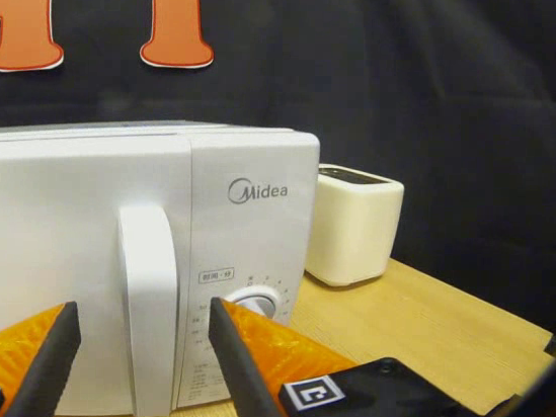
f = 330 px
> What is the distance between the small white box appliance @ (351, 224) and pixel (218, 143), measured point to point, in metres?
0.319 m or so.
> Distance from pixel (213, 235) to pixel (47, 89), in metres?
That's roughly 0.548 m.
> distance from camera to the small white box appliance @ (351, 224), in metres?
Depth: 0.425 m.
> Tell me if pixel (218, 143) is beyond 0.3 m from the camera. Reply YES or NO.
NO
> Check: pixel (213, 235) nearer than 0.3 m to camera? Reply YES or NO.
YES
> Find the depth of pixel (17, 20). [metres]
0.364 m from the camera.
